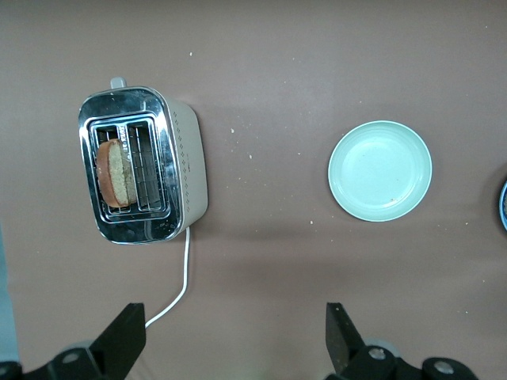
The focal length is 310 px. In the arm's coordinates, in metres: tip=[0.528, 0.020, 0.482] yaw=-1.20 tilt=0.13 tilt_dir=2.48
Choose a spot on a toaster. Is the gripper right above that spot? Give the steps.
Toaster: pixel (142, 162)
Spot straight below the gripper: (278, 186)
Offset right in the picture ≈ -0.209 m
Offset up in the picture ≈ 0.063 m
Picture right, in the arm's axes = (cos(yaw), sin(yaw)) = (cos(-1.20), sin(-1.20)) = (0.362, -0.932)
Picture up, in the arm's axes = (-sin(yaw), cos(yaw)) = (0.932, 0.362)
Move = offset right · picture right + offset up · picture up = -0.209 · (0.362, -0.932) + 0.063 · (0.932, 0.362) = (-0.017, 0.218) m
Target = tip + move = (0.528, 0.020) + (-0.017, 0.218) = (0.511, 0.238) m
Length of the move = √((-0.017)² + 0.218²) = 0.219 m
Lined up (within 0.02 m)? 0.219 ≥ 0.02, so no
